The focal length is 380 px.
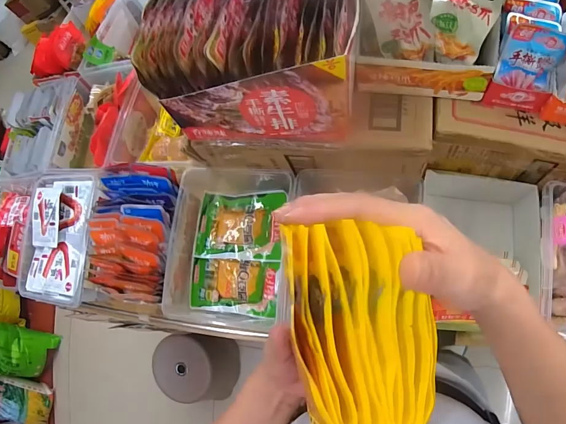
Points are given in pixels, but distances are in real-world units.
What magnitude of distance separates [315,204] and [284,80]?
0.13 metres

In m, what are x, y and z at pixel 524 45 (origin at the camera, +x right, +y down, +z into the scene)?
(0.225, -0.177, 0.292)

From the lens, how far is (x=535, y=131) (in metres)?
0.35

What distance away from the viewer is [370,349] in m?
0.22

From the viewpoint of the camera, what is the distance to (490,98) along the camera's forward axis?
1.174 feet

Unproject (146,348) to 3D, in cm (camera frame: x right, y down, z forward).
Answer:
(-49.7, 44.8, 119.4)

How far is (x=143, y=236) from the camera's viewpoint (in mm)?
462

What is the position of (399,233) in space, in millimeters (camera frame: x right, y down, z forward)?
(66, 12, 205)

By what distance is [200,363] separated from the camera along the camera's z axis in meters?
1.15

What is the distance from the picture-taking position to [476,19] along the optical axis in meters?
0.26

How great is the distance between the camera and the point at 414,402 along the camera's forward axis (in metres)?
0.22

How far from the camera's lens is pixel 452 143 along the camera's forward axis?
0.38 metres

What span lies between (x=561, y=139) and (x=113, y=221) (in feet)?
1.85

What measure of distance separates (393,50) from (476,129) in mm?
125

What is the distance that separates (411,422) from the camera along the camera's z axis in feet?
0.73
